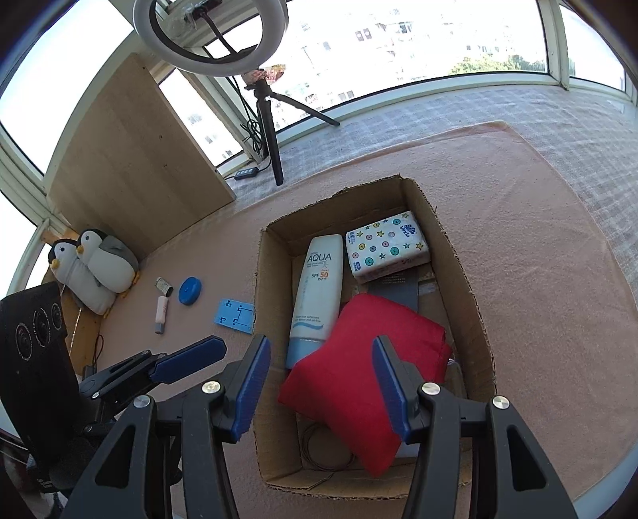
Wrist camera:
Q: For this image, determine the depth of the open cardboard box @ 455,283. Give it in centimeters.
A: I'd say 16.5 centimeters.
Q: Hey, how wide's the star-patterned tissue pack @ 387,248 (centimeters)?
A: 7.4 centimeters
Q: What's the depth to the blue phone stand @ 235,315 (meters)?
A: The depth is 0.300 meters.
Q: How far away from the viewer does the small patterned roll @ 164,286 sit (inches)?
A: I'd estimate 16.4 inches.
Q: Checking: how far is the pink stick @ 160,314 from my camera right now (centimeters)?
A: 37.1 centimeters or so.
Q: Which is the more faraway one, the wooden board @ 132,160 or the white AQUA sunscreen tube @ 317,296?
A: The wooden board.
